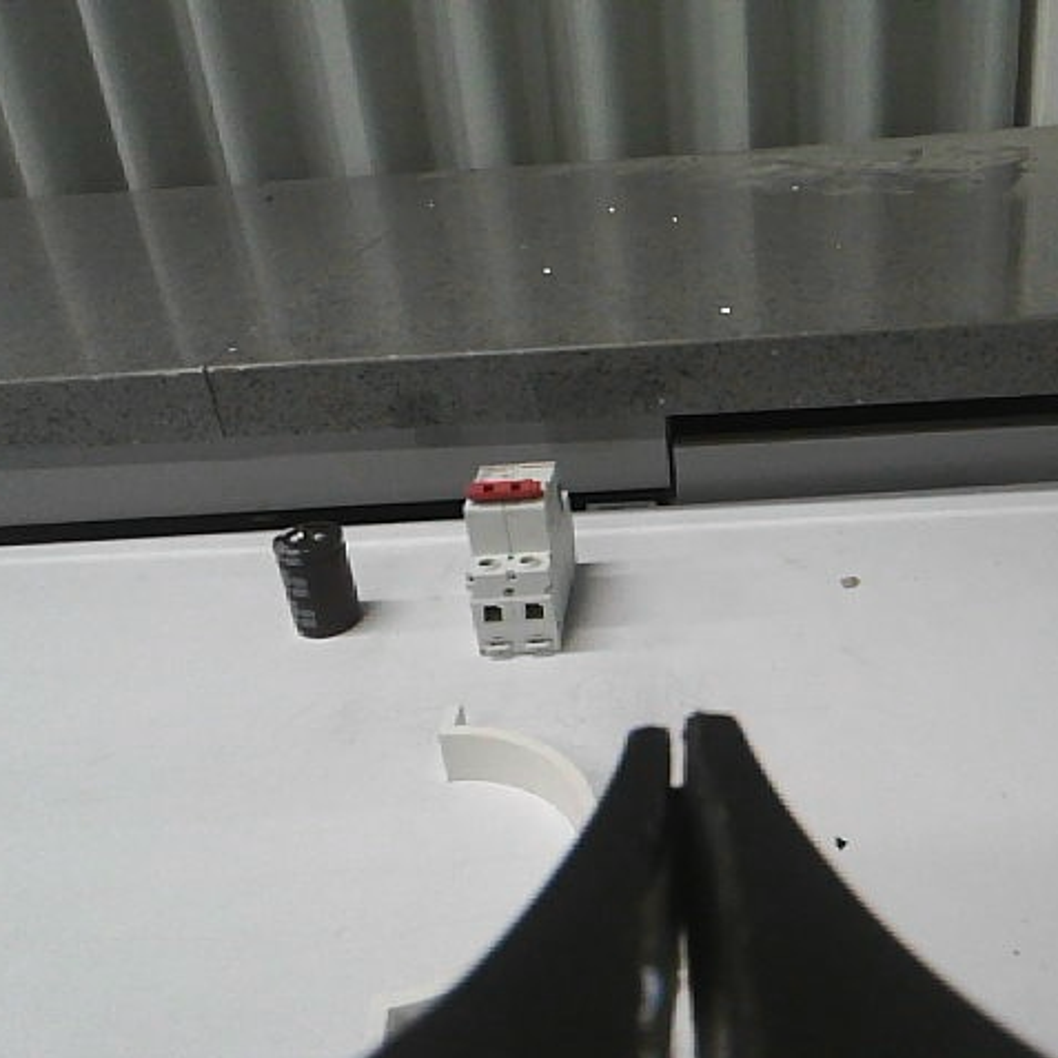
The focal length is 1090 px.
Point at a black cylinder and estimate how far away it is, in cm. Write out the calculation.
Location: (311, 553)
Endpoints: (303, 524), (331, 634)
Size in pixels = sqrt((331 - 303)^2 + (634 - 524)^2) = 114 px
Physical size: about 5.2 cm
Distance from the camera = focal length * physical size / size in pixels = 1090 * 5.2 / 114 = 49.7 cm
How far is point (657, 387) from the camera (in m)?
0.552
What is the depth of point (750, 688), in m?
0.444
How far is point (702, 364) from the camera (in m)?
0.546
